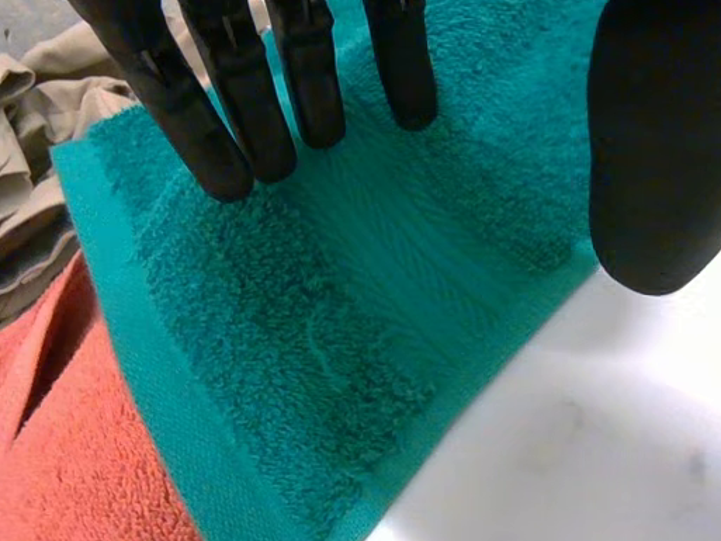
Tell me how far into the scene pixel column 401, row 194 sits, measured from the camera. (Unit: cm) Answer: Approximately 16.5 cm
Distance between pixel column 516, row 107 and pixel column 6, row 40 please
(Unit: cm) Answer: Approximately 52.3 cm
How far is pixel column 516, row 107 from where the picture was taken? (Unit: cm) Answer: Approximately 16.4 cm
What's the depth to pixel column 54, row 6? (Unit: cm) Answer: Approximately 51.5 cm
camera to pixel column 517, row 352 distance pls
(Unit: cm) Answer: Approximately 13.7 cm
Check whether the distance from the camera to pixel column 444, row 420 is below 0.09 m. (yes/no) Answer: No
